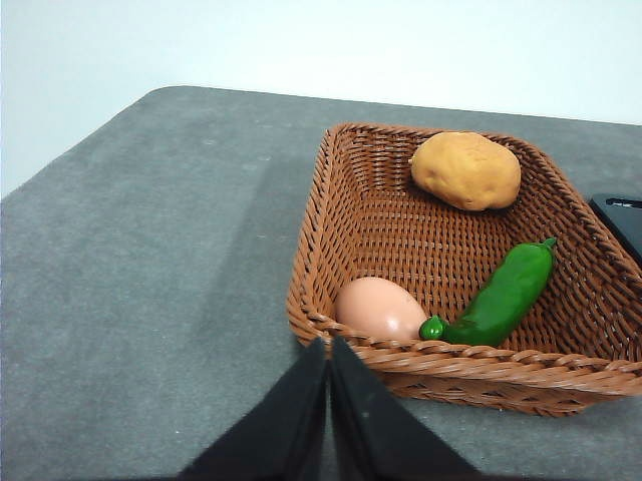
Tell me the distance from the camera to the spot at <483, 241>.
~38.0 centimeters
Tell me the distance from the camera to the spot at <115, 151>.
~50.4 centimeters
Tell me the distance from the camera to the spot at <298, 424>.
~8.0 centimeters
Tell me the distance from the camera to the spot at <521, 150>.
~42.2 centimeters
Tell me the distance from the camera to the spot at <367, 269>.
~34.0 centimeters
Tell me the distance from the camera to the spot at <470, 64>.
~69.3 centimeters
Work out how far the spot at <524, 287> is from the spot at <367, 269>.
~10.8 centimeters
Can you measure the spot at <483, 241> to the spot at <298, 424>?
~33.1 centimeters
